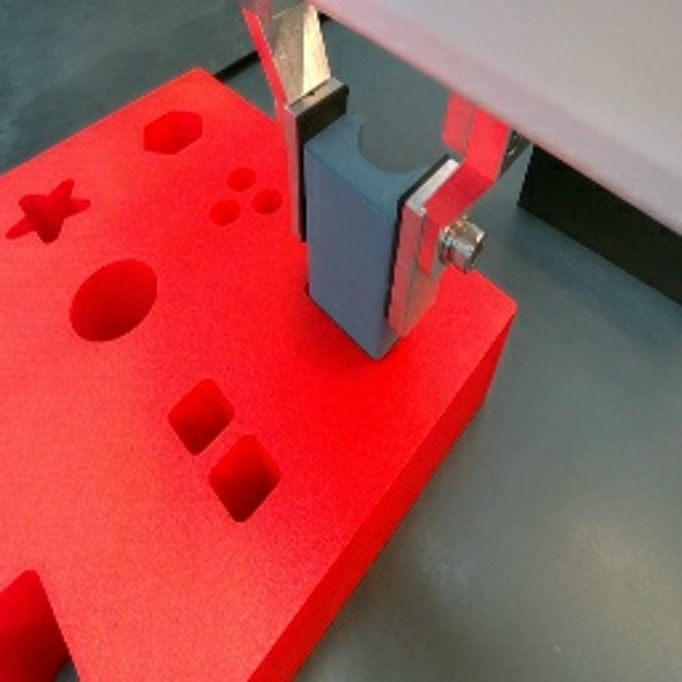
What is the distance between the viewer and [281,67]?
11.9 cm

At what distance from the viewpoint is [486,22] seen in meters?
0.068

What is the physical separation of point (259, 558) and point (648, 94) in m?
0.117

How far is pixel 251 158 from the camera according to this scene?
0.706ft

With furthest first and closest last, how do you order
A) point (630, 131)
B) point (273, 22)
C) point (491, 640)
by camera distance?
point (491, 640) → point (273, 22) → point (630, 131)

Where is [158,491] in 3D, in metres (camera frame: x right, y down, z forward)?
(-0.055, 0.035, 0.131)

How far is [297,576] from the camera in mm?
118

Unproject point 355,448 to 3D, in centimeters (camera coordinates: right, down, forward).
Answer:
(0.7, 2.6, 13.6)

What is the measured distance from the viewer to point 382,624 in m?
0.155

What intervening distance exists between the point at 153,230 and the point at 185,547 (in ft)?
0.378

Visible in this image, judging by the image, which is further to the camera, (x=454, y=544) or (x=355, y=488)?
(x=454, y=544)

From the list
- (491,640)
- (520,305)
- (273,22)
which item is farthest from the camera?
(520,305)

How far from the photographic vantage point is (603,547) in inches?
6.51

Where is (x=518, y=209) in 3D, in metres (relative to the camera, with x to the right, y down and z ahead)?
(0.118, -0.065, 0.265)

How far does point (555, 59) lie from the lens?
0.064m

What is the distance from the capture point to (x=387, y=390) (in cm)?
14.7

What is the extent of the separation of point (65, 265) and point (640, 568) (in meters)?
0.256

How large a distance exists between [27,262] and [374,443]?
6.48 inches

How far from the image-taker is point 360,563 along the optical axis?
14.7 centimetres

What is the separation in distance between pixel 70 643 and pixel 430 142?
29.4 cm

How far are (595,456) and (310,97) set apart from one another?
16.5cm

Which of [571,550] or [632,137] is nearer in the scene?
[632,137]

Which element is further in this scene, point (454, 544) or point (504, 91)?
point (454, 544)
